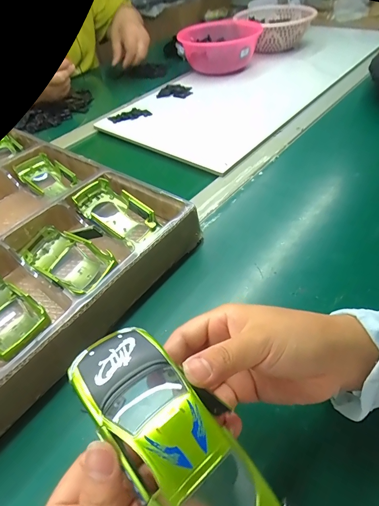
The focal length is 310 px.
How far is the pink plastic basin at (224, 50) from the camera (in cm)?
74.6
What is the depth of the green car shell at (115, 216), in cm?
39.0
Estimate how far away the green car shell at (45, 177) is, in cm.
46.4
